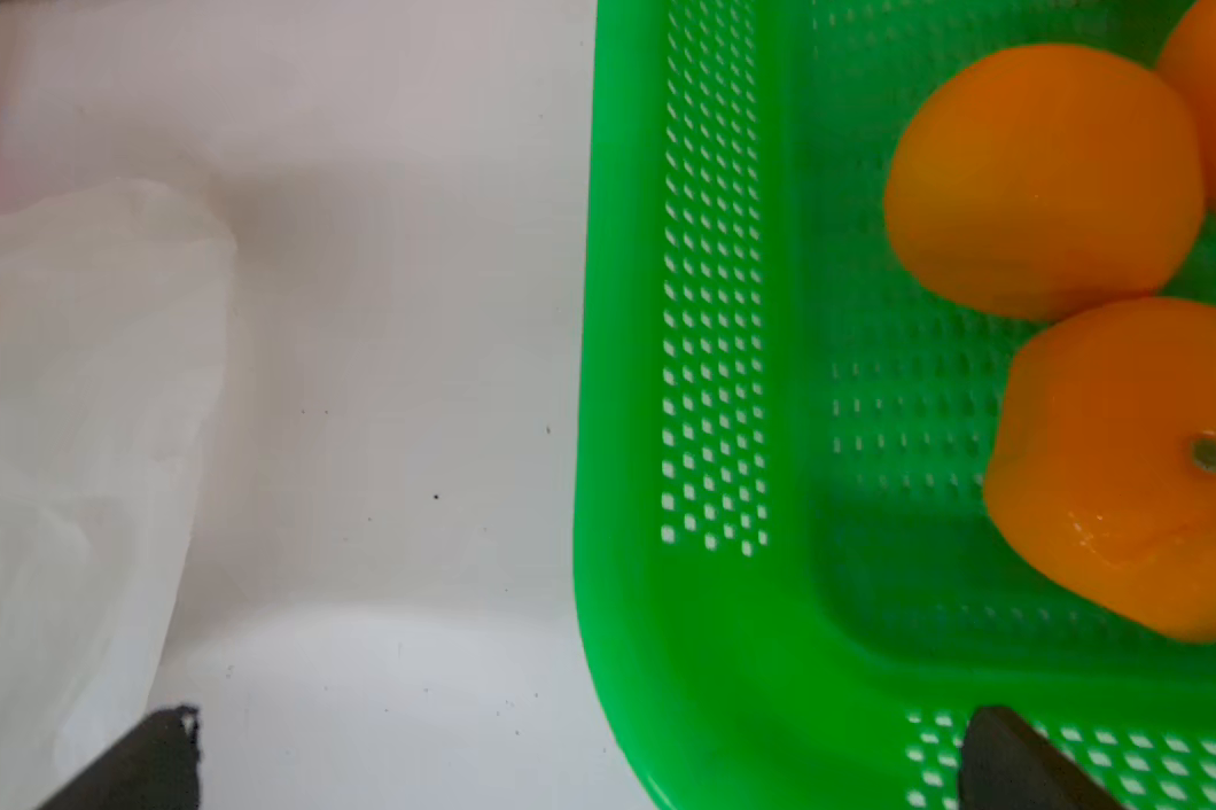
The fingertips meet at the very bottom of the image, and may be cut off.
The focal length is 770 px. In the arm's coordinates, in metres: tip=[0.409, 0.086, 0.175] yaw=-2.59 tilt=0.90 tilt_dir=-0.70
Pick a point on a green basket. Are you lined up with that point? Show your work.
Green basket: at (625, 364)
Going straight down, the gripper lands at: (715, 713)
Offset right in the picture ≈ -0.016 m
Offset up in the picture ≈ 0.075 m
Picture right, in the arm's axes = (cos(yaw), sin(yaw)) = (cos(-2.59), sin(-2.59)) = (-0.852, -0.524)
Picture up, in the arm's axes = (-sin(yaw), cos(yaw)) = (0.524, -0.852)
Move = offset right · picture right + offset up · picture up = -0.016 · (-0.852, -0.524) + 0.075 · (0.524, -0.852) = (0.053, -0.056) m
Target = tip + move = (0.409, 0.086) + (0.053, -0.056) = (0.462, 0.030) m
Distance to move = √(0.053² + (-0.056)²) = 0.077 m
Lined up (within 0.02 m)? 0.077 ≥ 0.02, so no
